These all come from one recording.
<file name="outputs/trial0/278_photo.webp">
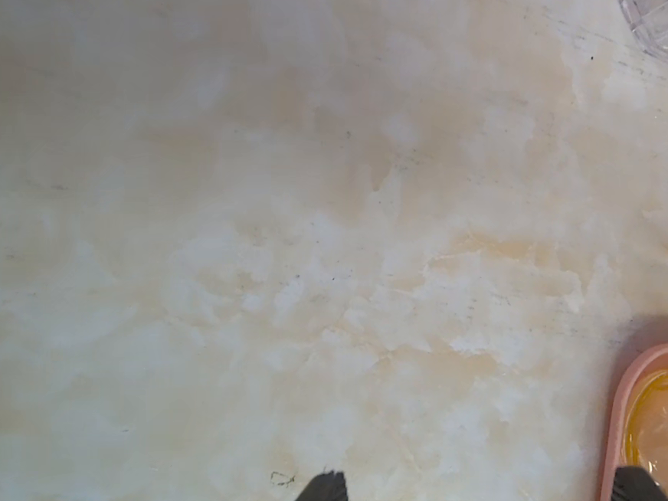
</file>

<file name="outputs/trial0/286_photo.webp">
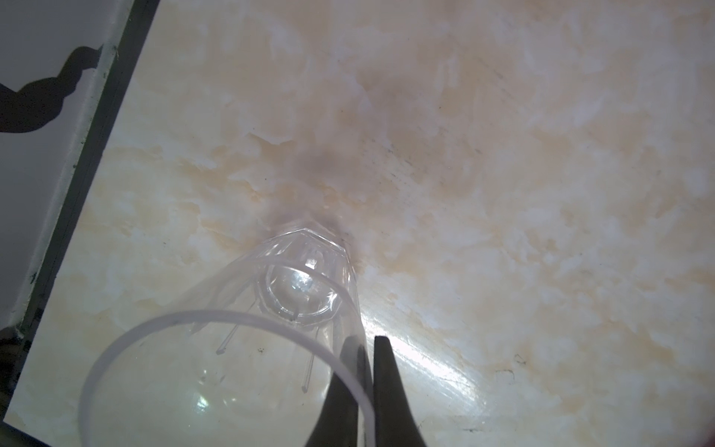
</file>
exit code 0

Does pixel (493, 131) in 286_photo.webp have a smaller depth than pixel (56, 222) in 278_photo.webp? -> yes
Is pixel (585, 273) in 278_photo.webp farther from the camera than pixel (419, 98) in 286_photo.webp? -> yes
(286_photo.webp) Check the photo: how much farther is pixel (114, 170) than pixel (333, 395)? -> approx. 8.6 cm
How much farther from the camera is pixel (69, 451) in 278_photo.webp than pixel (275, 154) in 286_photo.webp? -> 7.1 cm
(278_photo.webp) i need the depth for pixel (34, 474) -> approx. 21.9 cm
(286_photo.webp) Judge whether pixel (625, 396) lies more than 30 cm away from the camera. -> no
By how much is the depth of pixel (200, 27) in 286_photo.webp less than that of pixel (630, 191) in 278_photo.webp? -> 9.4 cm
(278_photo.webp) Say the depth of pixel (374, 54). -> approx. 22.4 cm
